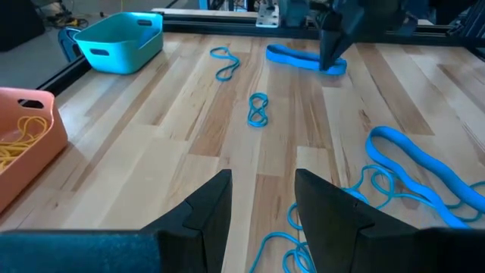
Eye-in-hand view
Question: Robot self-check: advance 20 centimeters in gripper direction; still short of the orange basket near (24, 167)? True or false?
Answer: false

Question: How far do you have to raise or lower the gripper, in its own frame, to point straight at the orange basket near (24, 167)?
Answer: down 5.2 centimeters

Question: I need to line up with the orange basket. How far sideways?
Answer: left 22.4 centimeters

